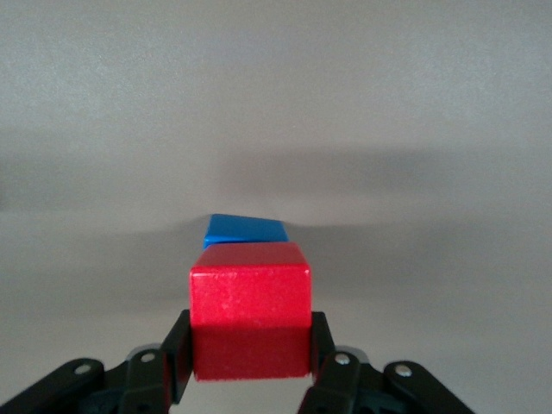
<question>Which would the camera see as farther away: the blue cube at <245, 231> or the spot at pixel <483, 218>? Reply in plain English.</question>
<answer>The spot at pixel <483, 218>.</answer>
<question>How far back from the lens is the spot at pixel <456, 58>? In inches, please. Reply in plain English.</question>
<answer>The depth is 8.7 in.</answer>
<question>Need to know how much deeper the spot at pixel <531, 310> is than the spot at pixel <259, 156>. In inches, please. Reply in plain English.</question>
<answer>The spot at pixel <531, 310> is 2.0 in farther back.</answer>
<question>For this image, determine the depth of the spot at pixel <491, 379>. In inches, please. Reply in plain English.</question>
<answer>The spot at pixel <491, 379> sits about 11.5 in away.</answer>
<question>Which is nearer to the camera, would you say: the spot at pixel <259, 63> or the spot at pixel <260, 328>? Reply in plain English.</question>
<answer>It looks like the spot at pixel <260, 328> is nearer.</answer>
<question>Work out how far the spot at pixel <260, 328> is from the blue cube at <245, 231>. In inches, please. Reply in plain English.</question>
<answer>Roughly 3.0 in.</answer>
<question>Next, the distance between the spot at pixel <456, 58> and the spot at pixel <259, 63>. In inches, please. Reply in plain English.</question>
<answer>Looks like 5.2 in.</answer>
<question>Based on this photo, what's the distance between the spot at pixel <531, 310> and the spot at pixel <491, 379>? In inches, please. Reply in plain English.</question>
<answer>approx 2.8 in</answer>
